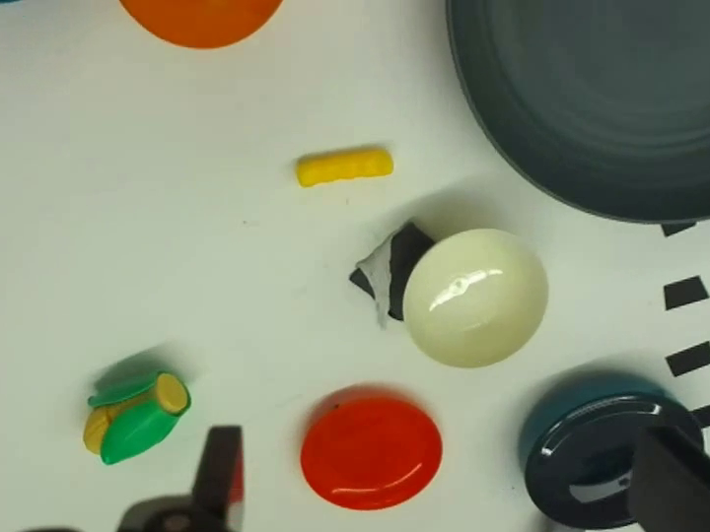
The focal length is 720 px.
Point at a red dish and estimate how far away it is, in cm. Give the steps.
Pixel: (371, 449)
Endpoints: (301, 453), (441, 453)
Apparent size = 441 - 301 = 140 px
True size ≈ 9.7 cm
Depth = focal length · true size / apparent size = 720 · 9.7 / 140 = 49.9 cm
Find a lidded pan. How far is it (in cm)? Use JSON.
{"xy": [596, 453], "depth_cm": 47.2}
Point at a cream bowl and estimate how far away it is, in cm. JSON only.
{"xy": [474, 299], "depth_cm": 42.0}
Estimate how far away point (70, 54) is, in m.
0.377
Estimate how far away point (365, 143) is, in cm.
40.2
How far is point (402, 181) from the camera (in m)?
0.414
